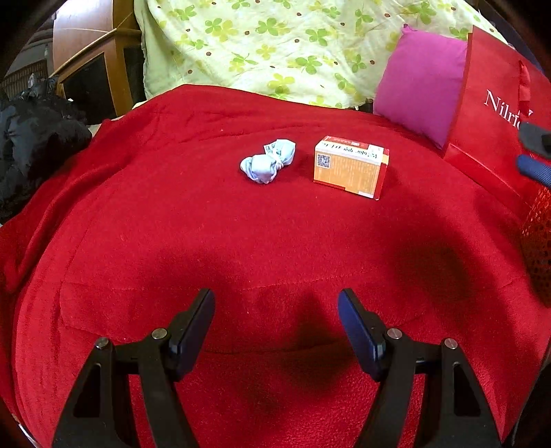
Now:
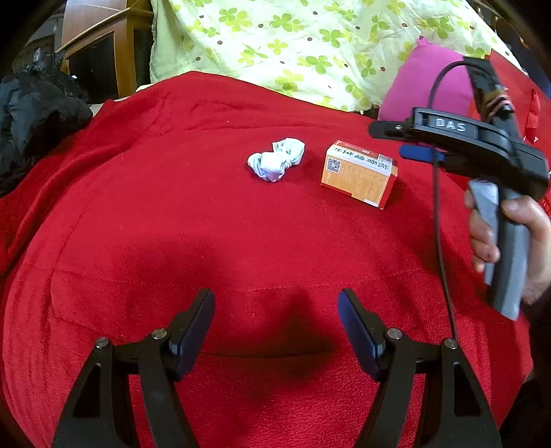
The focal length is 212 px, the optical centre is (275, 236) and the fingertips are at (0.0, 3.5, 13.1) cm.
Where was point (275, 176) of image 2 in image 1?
[267, 177]
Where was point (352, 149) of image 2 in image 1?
[341, 143]
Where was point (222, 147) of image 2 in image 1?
[216, 155]
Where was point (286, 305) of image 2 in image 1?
[283, 301]
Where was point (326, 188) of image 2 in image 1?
[319, 184]
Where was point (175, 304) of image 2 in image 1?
[175, 305]
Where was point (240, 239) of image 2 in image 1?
[235, 240]
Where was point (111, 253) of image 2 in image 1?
[113, 262]
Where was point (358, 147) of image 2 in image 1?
[347, 140]
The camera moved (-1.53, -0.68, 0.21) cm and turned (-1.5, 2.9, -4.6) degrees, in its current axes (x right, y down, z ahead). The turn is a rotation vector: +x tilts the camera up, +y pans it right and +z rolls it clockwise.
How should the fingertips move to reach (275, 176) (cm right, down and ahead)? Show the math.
In image 1: (267, 177)
Lens distortion: small
Corrected for the turn = (267, 177) rotated by (1.5, -2.9, 4.6) degrees = (261, 170)
Parallax in x = 261 - 275 = -14 px
Pixels from centre = 261 - 275 = -14 px
Depth = (focal length · move right - pixels from centre · move ahead) / parallax = (212 · (-1.53) - (-14) · 0.21) / (-14) = (-324.36 - (-2.94)) / (-14) = -321.42 / (-14) = 23.0 cm
Right of the camera ≈ 0.1 cm
Down from the camera ≈ -6.7 cm
From the fingertips = (right, down, depth) - fingertips = (0.1, -6.7, 23.0) - (0.0, 3.5, 13.1) = (0.1, -10.2, 9.9) cm
Would the fingertips close on that exact spot? no
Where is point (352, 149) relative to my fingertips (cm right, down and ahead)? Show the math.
In image 1: (341, 143)
Lens distortion: large, but it has little effect on this depth
Corrected for the turn = (341, 143) rotated by (1.5, -2.9, 4.6) degrees = (337, 143)
Parallax in x = 337 - 352 = -15 px
Pixels from centre = 337 - 275 = 62 px
Depth = (focal length · move right - pixels from centre · move ahead) / parallax = (212 · (-1.53) - 62 · 0.21) / (-15) = (-324.36 - 13.02) / (-15) = -337.38 / (-15) = 22.5 cm
Right of the camera ≈ 9.2 cm
Down from the camera ≈ -10.3 cm
From the fingertips = (right, down, depth) - fingertips = (9.2, -10.3, 22.5) - (0.0, 3.5, 13.1) = (9.2, -13.8, 9.4) cm
Would the fingertips close on that exact spot? no
